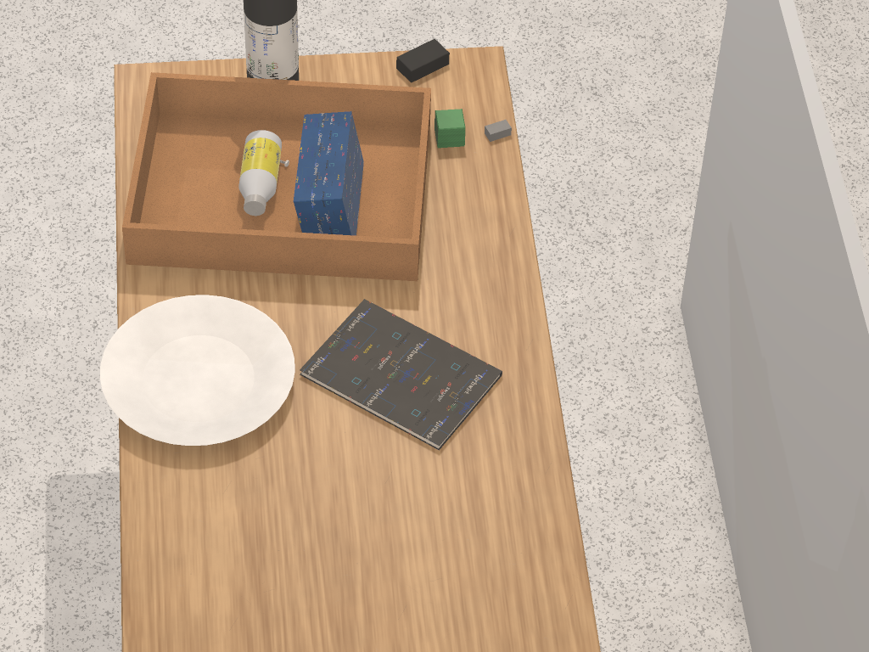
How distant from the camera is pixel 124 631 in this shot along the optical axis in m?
2.981

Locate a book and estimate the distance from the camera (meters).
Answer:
[401,373], 3.237 meters

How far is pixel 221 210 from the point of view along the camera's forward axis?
11.248 feet

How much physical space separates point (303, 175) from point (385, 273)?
174 mm

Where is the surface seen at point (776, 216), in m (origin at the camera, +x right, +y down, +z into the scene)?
(0.473, -0.152, 3.397)

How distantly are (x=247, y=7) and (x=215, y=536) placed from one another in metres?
0.804

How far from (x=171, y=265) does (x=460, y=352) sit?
0.422 metres

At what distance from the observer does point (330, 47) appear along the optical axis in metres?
4.570

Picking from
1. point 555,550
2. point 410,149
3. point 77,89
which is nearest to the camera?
point 555,550

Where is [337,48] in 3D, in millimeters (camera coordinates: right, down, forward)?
(-181, -515, 4569)

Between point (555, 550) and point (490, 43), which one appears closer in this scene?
point (555, 550)

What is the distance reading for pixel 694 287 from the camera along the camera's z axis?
404.1 cm

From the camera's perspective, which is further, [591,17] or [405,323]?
[591,17]

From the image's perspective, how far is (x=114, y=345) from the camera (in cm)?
324.1

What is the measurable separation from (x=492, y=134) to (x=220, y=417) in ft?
2.060

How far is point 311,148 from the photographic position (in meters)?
3.368

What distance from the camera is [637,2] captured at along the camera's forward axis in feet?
15.323

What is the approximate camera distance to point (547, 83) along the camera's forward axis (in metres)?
4.523

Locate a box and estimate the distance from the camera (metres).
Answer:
(328, 175), 3.329 metres
